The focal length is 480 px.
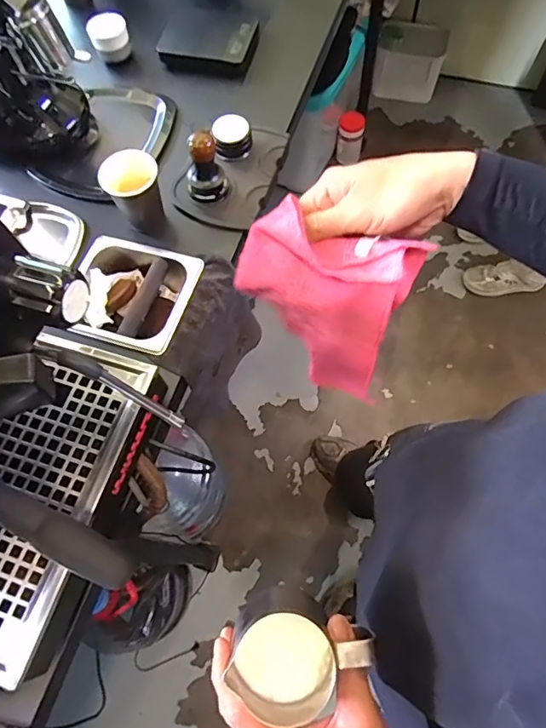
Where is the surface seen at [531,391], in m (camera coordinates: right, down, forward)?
(0.841, 0.088, 1.575)

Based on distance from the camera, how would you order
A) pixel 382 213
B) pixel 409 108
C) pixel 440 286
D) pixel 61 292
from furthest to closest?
pixel 409 108
pixel 440 286
pixel 382 213
pixel 61 292

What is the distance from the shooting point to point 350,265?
0.385m

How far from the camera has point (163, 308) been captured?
753 mm

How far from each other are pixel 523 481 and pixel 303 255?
0.223 m

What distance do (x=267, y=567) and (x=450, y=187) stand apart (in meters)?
1.283

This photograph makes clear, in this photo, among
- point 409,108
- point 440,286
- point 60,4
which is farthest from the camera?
point 409,108

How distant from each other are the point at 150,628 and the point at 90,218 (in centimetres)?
88.3

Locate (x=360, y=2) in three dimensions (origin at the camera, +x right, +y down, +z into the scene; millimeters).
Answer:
(292, -1203, 1607)

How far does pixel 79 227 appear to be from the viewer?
2.399 ft

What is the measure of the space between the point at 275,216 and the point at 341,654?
333mm

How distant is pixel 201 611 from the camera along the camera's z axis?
1.383 m

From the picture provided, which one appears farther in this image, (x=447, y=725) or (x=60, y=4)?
(x=60, y=4)

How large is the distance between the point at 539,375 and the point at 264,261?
1.460 m

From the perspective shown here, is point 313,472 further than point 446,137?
No

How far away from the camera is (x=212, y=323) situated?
67.3cm

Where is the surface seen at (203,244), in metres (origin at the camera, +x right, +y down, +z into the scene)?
(-0.104, -0.178, 0.719)

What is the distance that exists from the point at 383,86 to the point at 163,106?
61.20 inches

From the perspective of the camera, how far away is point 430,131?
205.8 cm

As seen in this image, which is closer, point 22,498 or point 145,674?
point 22,498

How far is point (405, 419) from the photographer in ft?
5.124

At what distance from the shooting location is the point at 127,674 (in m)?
1.303

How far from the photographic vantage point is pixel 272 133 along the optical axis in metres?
0.796
